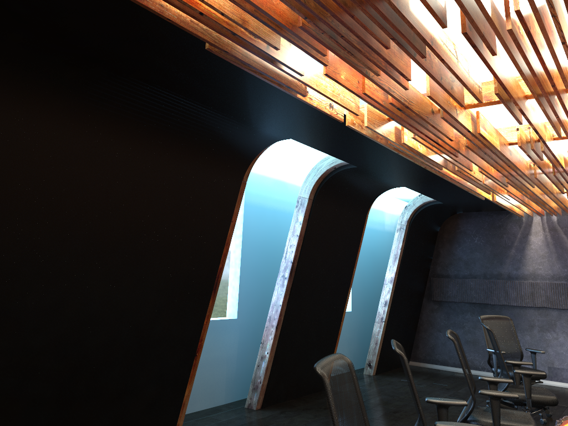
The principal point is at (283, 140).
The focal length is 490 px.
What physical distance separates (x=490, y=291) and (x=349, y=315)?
2775 millimetres

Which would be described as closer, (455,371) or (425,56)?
(425,56)

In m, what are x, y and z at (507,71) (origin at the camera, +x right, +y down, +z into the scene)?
(1.53, -0.47, 3.33)

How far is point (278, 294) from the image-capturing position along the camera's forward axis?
20.9 ft

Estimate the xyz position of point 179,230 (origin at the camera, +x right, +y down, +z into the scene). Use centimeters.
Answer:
(-102, 89, 477)

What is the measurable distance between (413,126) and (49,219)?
3.01m

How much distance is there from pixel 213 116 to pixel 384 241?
7.44 meters

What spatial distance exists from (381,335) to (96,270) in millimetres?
6224

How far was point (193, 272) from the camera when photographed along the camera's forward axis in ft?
16.3

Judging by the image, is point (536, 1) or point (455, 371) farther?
point (455, 371)

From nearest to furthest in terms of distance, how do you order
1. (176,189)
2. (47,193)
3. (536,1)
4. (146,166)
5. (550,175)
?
(536,1) < (47,193) < (146,166) < (176,189) < (550,175)

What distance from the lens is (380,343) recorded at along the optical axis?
345 inches

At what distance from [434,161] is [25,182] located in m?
3.92

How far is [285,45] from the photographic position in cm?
305

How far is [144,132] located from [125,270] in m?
1.25

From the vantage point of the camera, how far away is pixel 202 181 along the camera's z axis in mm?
4915

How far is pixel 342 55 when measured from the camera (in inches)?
114

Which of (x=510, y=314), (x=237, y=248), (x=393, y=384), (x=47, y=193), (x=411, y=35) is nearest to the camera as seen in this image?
(x=411, y=35)

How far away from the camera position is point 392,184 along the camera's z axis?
24.0ft

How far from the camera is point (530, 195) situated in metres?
7.00

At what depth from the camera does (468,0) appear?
239 cm

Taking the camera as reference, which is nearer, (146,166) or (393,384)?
(146,166)

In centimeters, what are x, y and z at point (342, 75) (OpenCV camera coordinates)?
(40, -44, 331)
